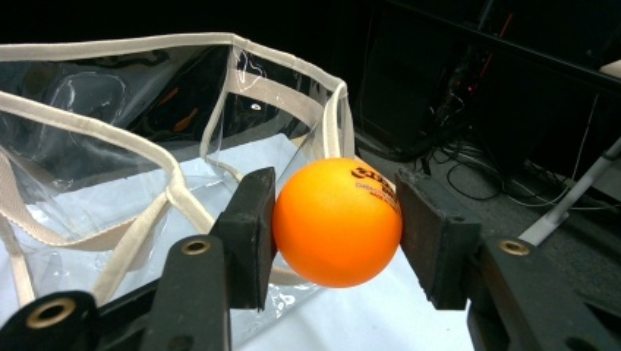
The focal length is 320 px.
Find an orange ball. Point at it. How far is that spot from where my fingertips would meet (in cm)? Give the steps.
Where the fingertips would meet: pixel (335, 193), depth ≈ 11.2 cm
Orange ball: pixel (337, 223), depth ≈ 8.3 cm
Forward = object depth - fingertip depth = 8.3 - 11.2 = -2.9 cm
Right of the fingertips ≈ -0.2 cm
Down from the fingertips ≈ 0.6 cm
Total distance = √(forward² + right² + down²) = √((-2.9)² + (-0.2)² + 0.6²) = 3.0 cm
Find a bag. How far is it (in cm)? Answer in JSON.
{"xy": [142, 119], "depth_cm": 31.2}
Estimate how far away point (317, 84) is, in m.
0.285
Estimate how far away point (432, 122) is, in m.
1.709
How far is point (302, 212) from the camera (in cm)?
8.6
